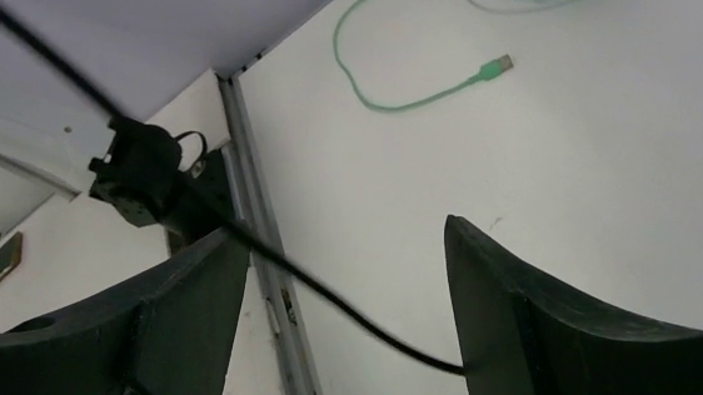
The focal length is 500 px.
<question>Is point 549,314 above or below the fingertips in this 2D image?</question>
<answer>below</answer>
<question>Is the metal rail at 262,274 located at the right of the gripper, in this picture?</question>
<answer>nope</answer>
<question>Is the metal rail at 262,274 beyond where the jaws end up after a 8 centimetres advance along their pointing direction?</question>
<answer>yep</answer>
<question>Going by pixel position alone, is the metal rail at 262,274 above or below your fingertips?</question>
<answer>below</answer>
